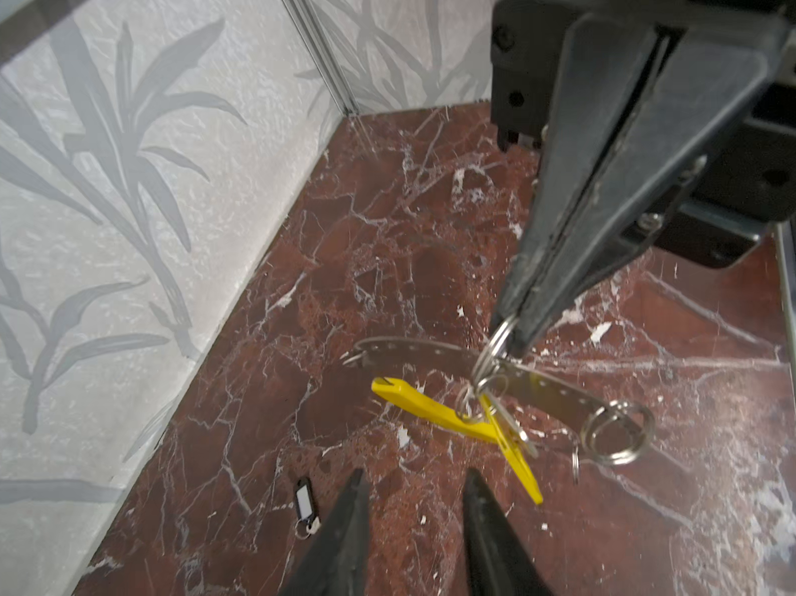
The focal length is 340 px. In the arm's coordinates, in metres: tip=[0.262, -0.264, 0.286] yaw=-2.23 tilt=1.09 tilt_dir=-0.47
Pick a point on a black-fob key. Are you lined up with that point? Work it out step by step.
Black-fob key: pixel (305, 502)
Spot straight below the gripper: (514, 522)
Gap right in the image ≈ -0.227 m
Gap up in the image ≈ 0.020 m
Image right, in the arm's axes = (cos(yaw), sin(yaw)) = (cos(-2.23), sin(-2.23)) = (-0.612, -0.790)
Image up, in the arm's axes = (-sin(yaw), cos(yaw)) = (0.790, -0.612)
Move = gap right * image right + gap up * image up = -0.227 * (-0.612, -0.790) + 0.020 * (0.790, -0.612) = (0.155, 0.167) m
Goal = tip + move = (0.262, -0.264) + (0.155, 0.167) = (0.417, -0.097) m
Distance to move = sqrt(0.155^2 + 0.167^2) = 0.228 m
Lined up (within 0.02 m)? 0.228 >= 0.02, so no
